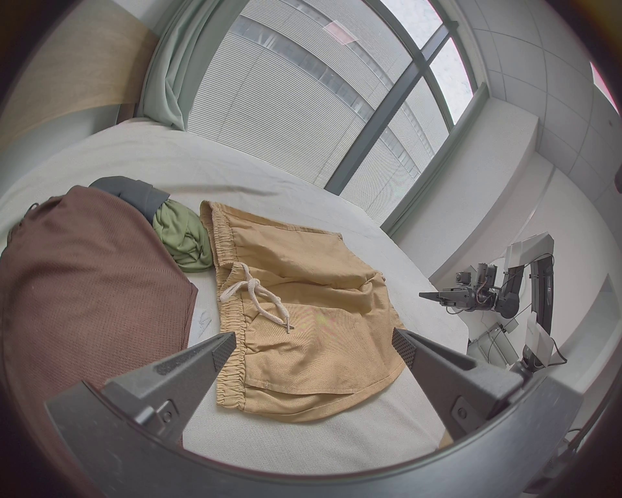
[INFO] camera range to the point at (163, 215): 19.6 centimeters
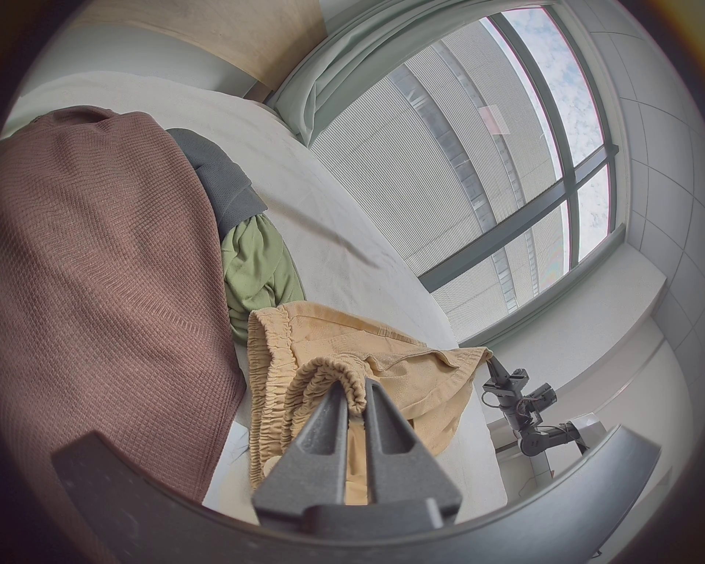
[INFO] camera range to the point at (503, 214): 115.9 centimeters
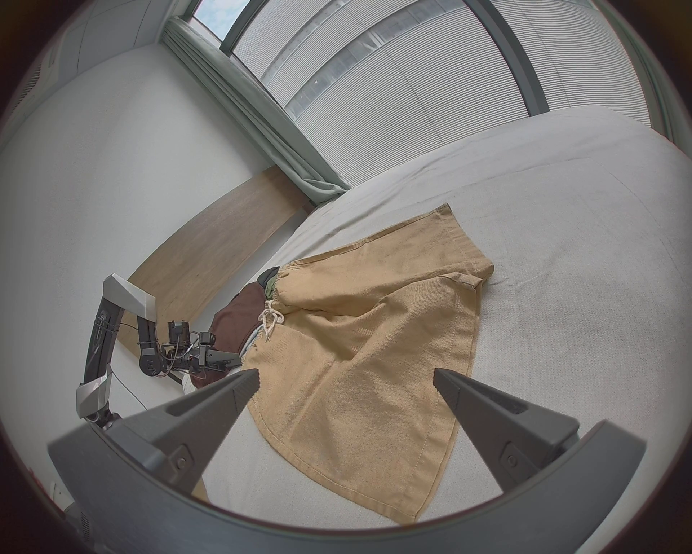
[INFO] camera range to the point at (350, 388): 17.5 centimeters
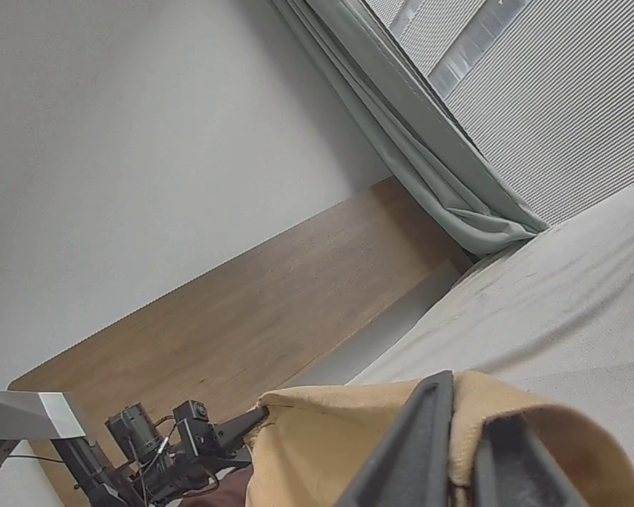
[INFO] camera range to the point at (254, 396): 104.9 centimeters
